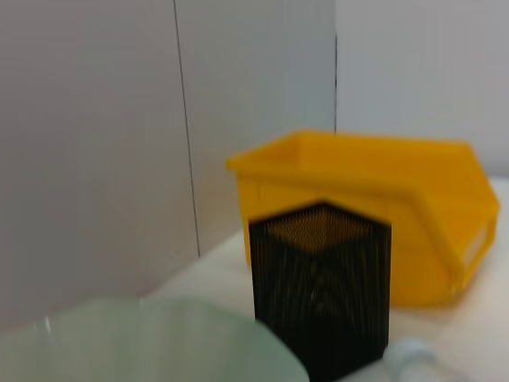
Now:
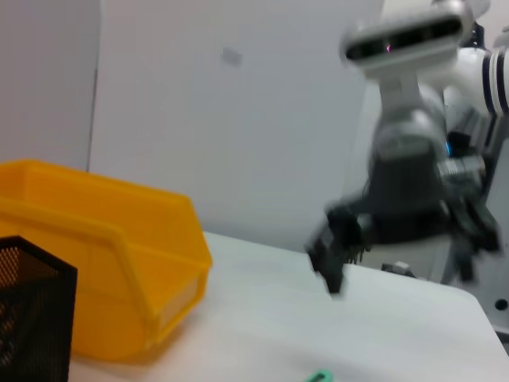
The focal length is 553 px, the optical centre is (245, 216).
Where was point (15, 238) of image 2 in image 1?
[322, 203]
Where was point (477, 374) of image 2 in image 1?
out of view
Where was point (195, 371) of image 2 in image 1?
[502, 314]
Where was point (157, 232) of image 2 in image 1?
[435, 180]
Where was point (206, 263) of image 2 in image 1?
[494, 207]
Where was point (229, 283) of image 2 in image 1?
out of view
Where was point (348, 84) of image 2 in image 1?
out of view
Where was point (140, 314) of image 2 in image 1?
[443, 261]
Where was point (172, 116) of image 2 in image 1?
[419, 60]
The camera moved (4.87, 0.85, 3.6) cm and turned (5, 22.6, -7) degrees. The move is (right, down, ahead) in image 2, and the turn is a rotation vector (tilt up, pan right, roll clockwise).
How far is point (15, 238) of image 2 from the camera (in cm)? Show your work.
Match in image 1: (322, 203)
Lens distortion: small
Without the rotation = (322, 203) rotated by (-5, -22.6, 7) degrees = (99, 248)
Disparity in x = 99 - 15 = 84 px
Pixels from centre = 99 - 245 = -146 px
Depth = (focal length × move right - pixels from centre × move ahead) / disparity = (553 × 4.87 - (-146) × 3.6) / 84 = (2693.11 - (-525.6)) / 84 = 3218.71 / 84 = 38.3 cm
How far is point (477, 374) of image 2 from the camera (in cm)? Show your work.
Match in image 1: out of view, so can't triangulate
Estimated depth ≈ 55.1 cm
